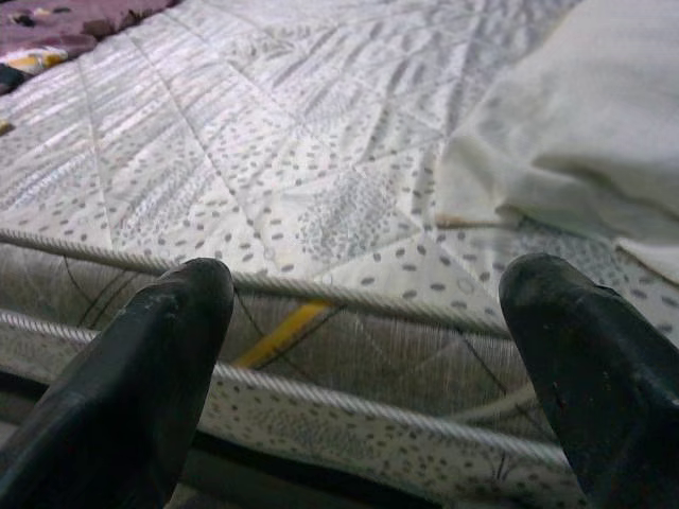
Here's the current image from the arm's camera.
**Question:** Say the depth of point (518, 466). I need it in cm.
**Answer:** ~26.2 cm

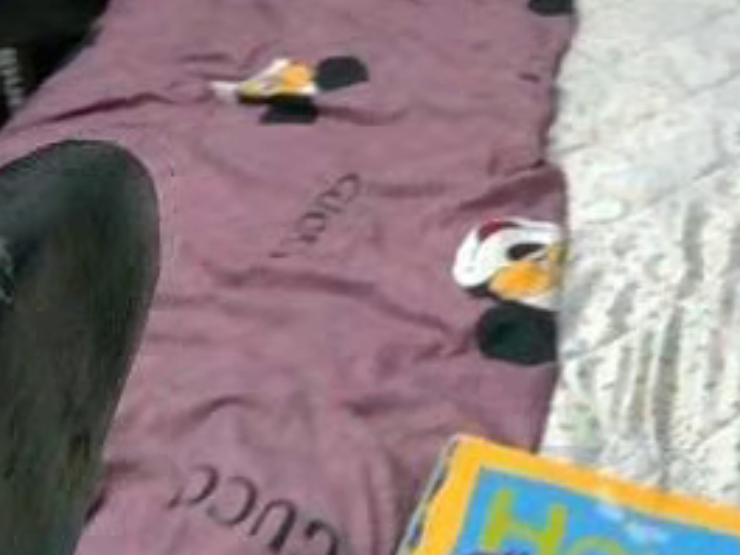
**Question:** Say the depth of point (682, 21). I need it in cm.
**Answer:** ~98.2 cm

